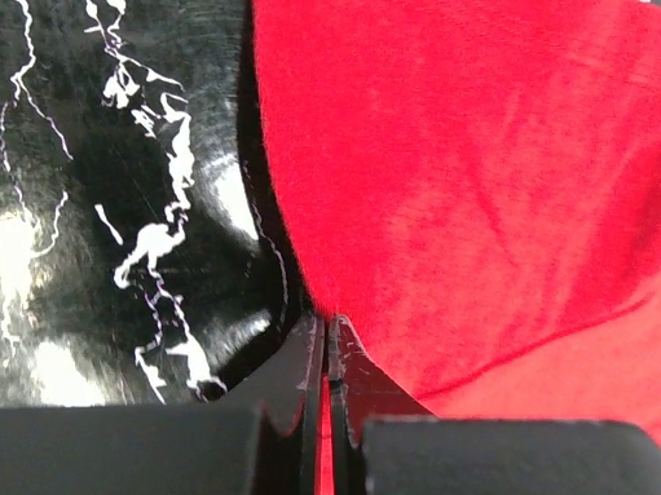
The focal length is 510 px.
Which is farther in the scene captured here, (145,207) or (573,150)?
(573,150)

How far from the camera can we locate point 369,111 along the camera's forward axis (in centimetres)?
15.0

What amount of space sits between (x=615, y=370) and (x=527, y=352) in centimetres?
6.3

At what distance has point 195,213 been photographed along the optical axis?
0.139 m

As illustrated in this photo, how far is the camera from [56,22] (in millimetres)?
115

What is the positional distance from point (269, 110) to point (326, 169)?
0.024 meters

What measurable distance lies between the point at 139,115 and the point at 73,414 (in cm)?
10.7

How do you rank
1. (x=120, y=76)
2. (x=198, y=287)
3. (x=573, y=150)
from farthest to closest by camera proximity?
1. (x=573, y=150)
2. (x=198, y=287)
3. (x=120, y=76)

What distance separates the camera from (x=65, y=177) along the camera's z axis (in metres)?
0.124

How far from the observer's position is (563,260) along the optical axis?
0.194 meters

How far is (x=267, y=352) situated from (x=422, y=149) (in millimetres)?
81

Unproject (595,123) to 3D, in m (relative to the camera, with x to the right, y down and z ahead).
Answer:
(0.097, -0.046, 0.184)

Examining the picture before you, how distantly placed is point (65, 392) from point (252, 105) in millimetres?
95

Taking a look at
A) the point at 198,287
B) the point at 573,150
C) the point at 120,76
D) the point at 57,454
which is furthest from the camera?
the point at 573,150

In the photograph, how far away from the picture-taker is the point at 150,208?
0.134 meters

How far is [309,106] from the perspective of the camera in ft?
0.470

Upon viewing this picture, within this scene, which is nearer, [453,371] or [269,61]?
[269,61]

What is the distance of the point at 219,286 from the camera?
0.486 feet

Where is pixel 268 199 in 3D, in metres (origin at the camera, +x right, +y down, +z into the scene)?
(-0.018, -0.014, 0.147)

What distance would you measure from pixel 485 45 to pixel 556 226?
0.074m

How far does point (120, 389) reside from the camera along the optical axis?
0.476 feet

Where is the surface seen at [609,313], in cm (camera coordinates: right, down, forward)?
(11.5, 2.7, 20.5)
